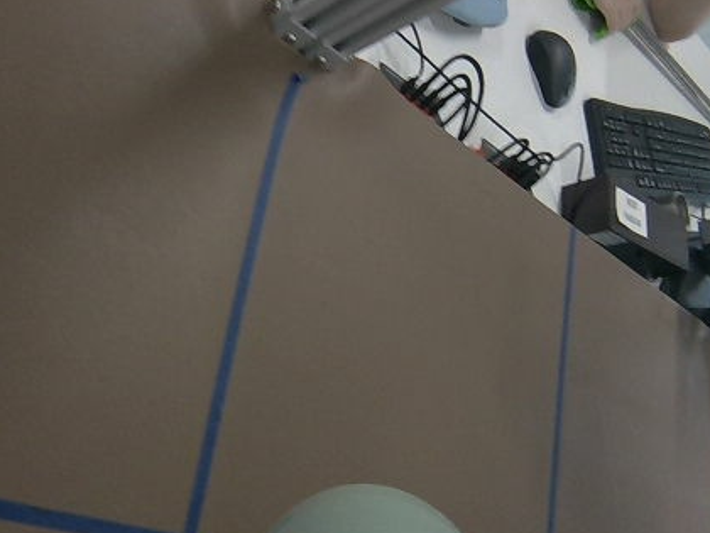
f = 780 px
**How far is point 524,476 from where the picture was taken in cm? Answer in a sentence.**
Point 524,476 sits 71.5 centimetres from the camera.

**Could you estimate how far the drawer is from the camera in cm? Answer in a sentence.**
I can't see the drawer here.

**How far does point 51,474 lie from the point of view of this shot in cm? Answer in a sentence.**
The camera is separated from point 51,474 by 41.4 centimetres.

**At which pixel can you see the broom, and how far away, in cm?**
I can't spot any broom.

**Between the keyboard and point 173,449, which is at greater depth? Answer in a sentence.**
Between the keyboard and point 173,449, the more distant from the lens is the keyboard.

